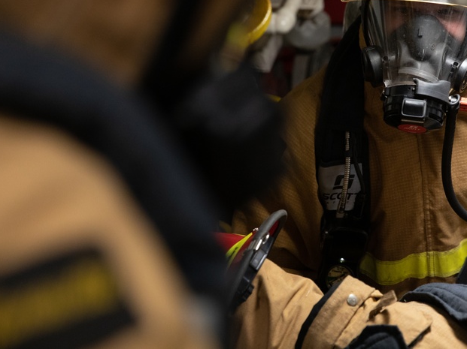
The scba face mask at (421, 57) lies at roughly one hundred seventy-three centimetres from the camera.
